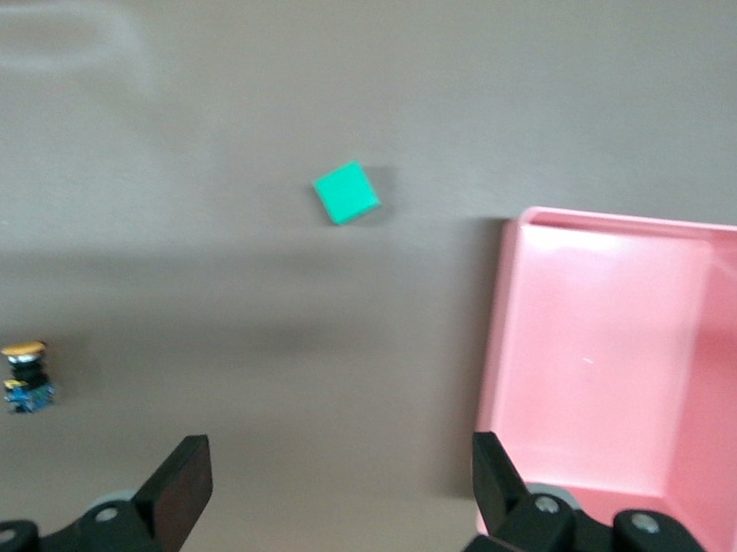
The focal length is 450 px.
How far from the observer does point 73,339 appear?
0.54 m

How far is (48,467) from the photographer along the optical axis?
1.847 ft

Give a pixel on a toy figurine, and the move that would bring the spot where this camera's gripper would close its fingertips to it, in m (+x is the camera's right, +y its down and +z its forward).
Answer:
(25,377), offset (-0.390, 0.057, 0.349)

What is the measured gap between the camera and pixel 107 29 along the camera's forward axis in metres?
0.49

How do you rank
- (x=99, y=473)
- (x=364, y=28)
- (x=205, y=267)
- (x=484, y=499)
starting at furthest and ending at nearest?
(x=99, y=473) → (x=205, y=267) → (x=364, y=28) → (x=484, y=499)

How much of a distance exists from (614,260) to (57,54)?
2.159 ft

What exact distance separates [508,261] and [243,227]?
29.7 cm

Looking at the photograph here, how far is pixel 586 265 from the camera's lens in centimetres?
48.5

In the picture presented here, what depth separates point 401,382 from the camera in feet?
1.70

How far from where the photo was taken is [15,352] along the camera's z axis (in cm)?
51.1

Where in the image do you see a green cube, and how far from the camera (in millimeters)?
(347, 191), 442 millimeters

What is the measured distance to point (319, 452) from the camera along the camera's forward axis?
538 mm

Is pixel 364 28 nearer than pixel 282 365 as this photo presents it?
Yes

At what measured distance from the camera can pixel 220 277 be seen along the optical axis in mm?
516

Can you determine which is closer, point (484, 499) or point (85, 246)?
point (484, 499)

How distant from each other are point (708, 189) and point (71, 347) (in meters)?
0.75

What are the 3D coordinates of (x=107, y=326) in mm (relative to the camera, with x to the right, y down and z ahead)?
(-318, 58, 533)

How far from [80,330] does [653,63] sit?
71.1 cm

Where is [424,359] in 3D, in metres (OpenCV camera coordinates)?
(0.061, 0.094, 0.514)
